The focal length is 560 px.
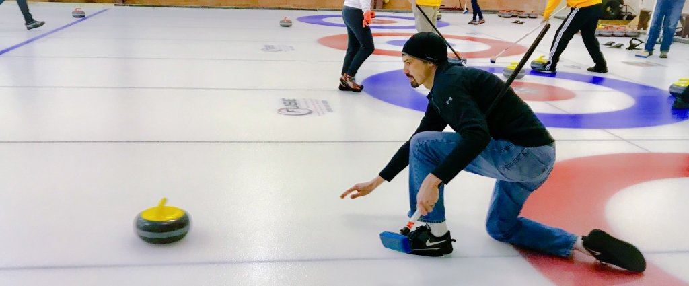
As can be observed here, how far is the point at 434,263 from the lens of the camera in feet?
8.09

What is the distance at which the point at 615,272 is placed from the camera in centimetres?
244

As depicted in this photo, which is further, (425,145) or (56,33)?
(56,33)

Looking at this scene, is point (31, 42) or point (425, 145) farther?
point (31, 42)

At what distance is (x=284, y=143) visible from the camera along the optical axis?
159 inches

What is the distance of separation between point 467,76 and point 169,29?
9066 mm

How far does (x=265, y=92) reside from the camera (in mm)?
5594

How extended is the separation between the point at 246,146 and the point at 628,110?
3749 millimetres

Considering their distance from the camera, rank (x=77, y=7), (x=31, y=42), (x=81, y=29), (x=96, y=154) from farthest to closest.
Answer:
1. (x=77, y=7)
2. (x=81, y=29)
3. (x=31, y=42)
4. (x=96, y=154)

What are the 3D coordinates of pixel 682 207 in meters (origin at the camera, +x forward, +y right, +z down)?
(3.19, 1.92, 0.37)

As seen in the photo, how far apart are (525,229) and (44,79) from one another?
16.8 ft

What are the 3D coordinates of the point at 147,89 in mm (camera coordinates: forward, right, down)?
(5488, -1923, -526)

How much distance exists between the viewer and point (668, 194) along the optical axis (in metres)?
3.36

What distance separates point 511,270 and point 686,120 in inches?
141

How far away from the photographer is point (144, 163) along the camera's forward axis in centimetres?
354

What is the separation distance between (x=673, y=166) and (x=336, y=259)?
8.81ft

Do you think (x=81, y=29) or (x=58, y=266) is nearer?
(x=58, y=266)

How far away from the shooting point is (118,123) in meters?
4.34

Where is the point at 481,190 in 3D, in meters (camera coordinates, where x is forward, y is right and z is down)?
(3.34, 0.82, 0.28)

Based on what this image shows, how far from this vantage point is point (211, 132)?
4.22 metres

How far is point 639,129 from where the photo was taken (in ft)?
15.4

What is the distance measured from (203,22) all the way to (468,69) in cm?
1048

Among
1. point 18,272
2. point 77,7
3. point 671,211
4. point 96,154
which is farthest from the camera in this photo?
point 77,7
